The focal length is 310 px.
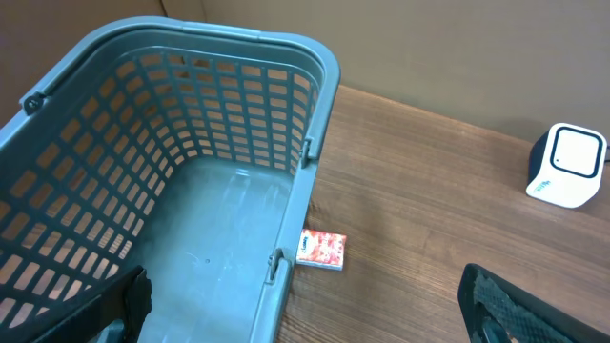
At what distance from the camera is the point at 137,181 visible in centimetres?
46.3

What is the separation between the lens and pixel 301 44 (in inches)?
13.96

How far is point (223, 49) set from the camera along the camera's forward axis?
37.8 cm

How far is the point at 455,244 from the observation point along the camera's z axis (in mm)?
511

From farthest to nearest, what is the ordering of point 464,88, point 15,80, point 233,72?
point 464,88 → point 15,80 → point 233,72

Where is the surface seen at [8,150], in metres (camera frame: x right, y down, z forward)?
(-0.278, -0.021, 0.285)

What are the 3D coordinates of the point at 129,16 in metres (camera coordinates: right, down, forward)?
(-0.332, -0.293, 0.574)

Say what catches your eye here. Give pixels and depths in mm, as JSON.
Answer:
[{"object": "scanner", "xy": [567, 166], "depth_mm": 517}, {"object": "small red packet", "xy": [321, 250], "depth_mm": 475}]

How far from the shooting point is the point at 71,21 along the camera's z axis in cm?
48.3

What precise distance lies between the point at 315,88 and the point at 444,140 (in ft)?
1.29

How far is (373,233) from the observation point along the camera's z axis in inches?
20.58

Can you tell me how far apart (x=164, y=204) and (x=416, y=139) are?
0.50m

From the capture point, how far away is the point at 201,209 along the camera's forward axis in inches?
20.54

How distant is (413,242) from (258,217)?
0.854 ft

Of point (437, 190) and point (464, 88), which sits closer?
point (437, 190)

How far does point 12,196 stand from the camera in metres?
0.30

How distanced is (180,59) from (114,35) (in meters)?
0.08

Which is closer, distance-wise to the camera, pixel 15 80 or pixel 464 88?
pixel 15 80
